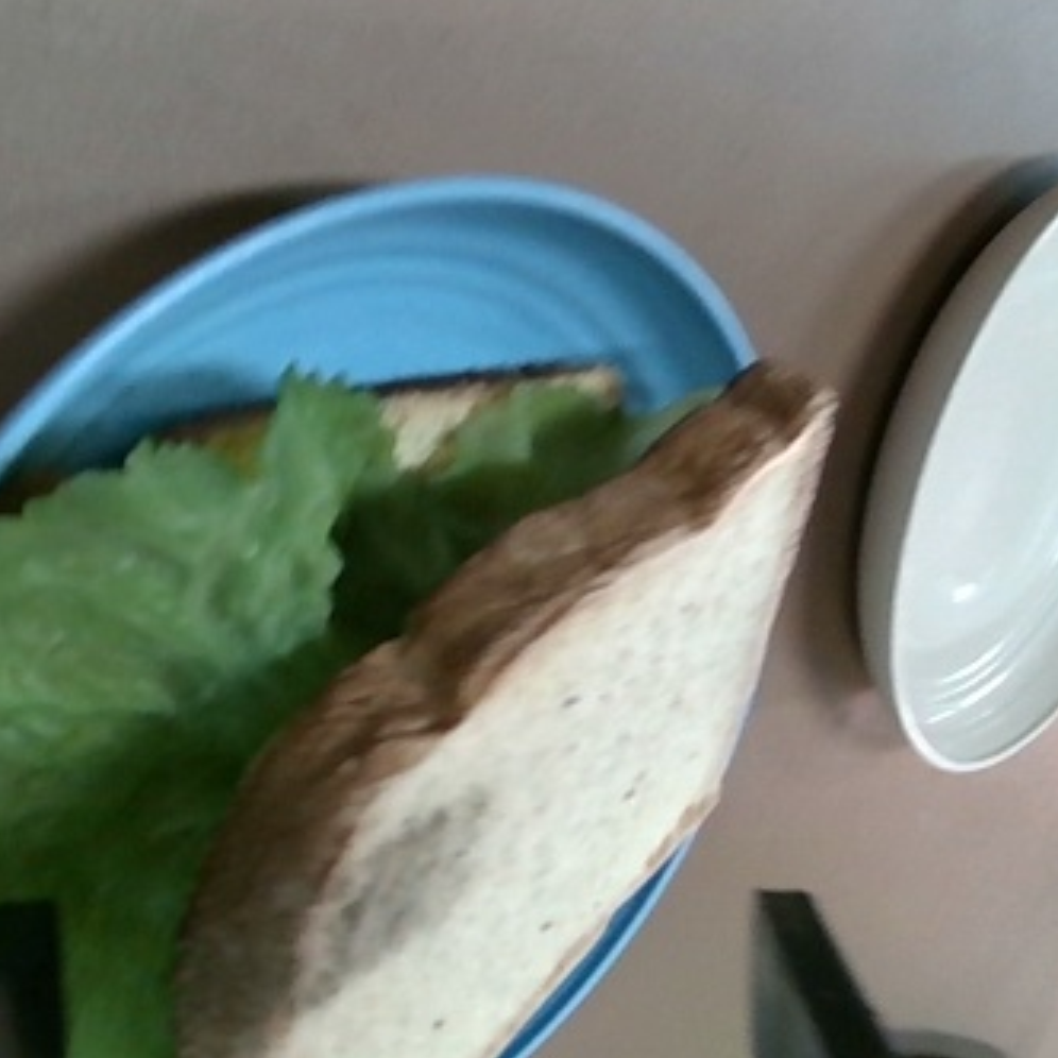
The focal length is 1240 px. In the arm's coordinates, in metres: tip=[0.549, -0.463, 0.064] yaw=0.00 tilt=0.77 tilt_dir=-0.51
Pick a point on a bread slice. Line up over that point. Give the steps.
Bread slice: at (450, 823)
Where the gripper would land: (413, 930)
Gap right in the image: about 0.006 m
Gap up in the image: about 0.016 m
Image right, in the arm's axes = (cos(yaw), sin(yaw)) = (cos(0.00), sin(0.00)) = (1.000, 0.000)
Image up, in the arm's axes = (-sin(yaw), cos(yaw)) = (0.000, 1.000)
Move = gap right * image right + gap up * image up = 0.006 * (1.000, 0.000) + 0.016 * (0.000, 1.000) = (0.006, 0.016) m
Goal = tip + move = (0.549, -0.463) + (0.006, 0.016) = (0.555, -0.447) m
Length of the move = sqrt(0.006^2 + 0.016^2) = 0.017 m
Already lined up (within 0.02 m)? 0.017 < 0.02, so yes
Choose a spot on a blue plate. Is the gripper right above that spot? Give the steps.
Blue plate: at (428, 275)
Where the gripper would land: (413, 930)
Gap right in the image: about 0.053 m
Gap up in the image: about 0.067 m
Image right, in the arm's axes = (cos(yaw), sin(yaw)) = (cos(0.00), sin(0.00)) = (1.000, 0.000)
Image up, in the arm's axes = (-sin(yaw), cos(yaw)) = (0.000, 1.000)
Move = gap right * image right + gap up * image up = 0.053 * (1.000, 0.000) + 0.067 * (0.000, 1.000) = (0.053, 0.067) m
Goal = tip + move = (0.549, -0.463) + (0.053, 0.067) = (0.602, -0.396) m
Length of the move = sqrt(0.053^2 + 0.067^2) = 0.085 m
Lined up (within 0.02 m)? 0.085 >= 0.02, so no
